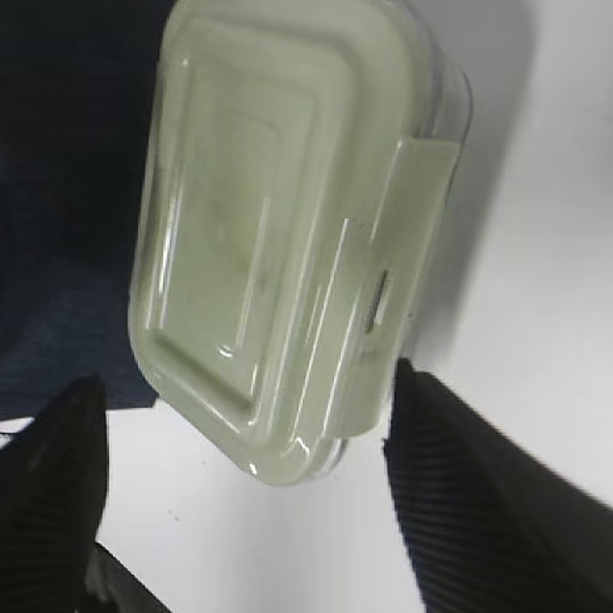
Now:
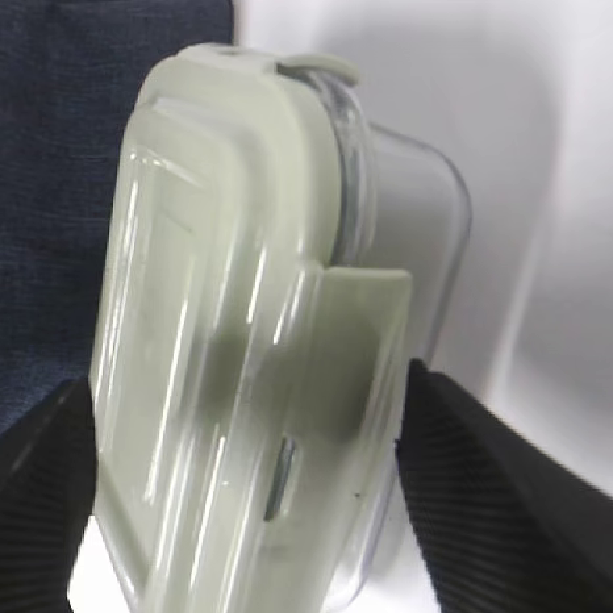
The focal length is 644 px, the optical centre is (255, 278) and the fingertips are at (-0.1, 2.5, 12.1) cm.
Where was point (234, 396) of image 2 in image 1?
[337, 248]
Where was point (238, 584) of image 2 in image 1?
[344, 385]
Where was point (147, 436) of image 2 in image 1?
[230, 301]
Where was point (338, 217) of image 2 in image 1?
[426, 101]
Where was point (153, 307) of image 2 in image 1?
[225, 195]
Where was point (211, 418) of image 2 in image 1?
[316, 269]
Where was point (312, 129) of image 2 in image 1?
[407, 36]
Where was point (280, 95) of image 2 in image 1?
[374, 9]
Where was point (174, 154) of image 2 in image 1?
[249, 60]
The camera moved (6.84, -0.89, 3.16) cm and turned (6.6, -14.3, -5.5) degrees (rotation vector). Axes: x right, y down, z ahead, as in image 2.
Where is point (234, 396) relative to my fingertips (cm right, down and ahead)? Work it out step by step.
Match in image 1: (337, 248)
Lens distortion: small
With the camera's turn undone = (337, 248) rotated by (-6.6, 14.3, 5.5) degrees = (509, 340)
Parallax in x = 509 - 234 = 275 px
Pixels from centre = 509 - 255 = 254 px
Depth = (focal length · move right - pixels from centre · move ahead) / parallax = (644 · 6.84 - 254 · 3.16) / 275 = (4404.96 - 802.64) / 275 = 3602.32 / 275 = 13.1 cm
Right of the camera = (x - centre x) · depth / focal length = (234 - 255) · 13.1 / 644 = -0.4 cm
Down from the camera = (y - centre y) · depth / focal length = (396 - 278) · 13.1 / 644 = 2.4 cm
From the fingertips = (right, down, depth) - fingertips = (-0.4, 2.4, 13.1) - (-0.1, 2.5, 12.1) = (-0.3, -0.1, 1.0) cm
If I closed now, would that point be between the fingertips? maybe
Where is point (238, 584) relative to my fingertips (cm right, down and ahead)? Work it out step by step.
Match in image 1: (344, 385)
Lens distortion: small
With the camera's turn undone = (344, 385) rotated by (-6.6, 14.3, 5.5) degrees = (507, 491)
Parallax in x = 507 - 238 = 269 px
Pixels from centre = 507 - 255 = 252 px
Depth = (focal length · move right - pixels from centre · move ahead) / parallax = (644 · 6.84 - 252 · 3.16) / 269 = (4404.96 - 796.32) / 269 = 3608.64 / 269 = 13.4 cm
Right of the camera = (x - centre x) · depth / focal length = (238 - 255) · 13.4 / 644 = -0.4 cm
Down from the camera = (y - centre y) · depth / focal length = (584 - 278) · 13.4 / 644 = 6.4 cm
From the fingertips = (right, down, depth) - fingertips = (-0.4, 6.4, 13.4) - (-0.1, 2.5, 12.1) = (-0.3, 3.9, 1.3) cm
If I closed now, would that point be between the fingertips? no
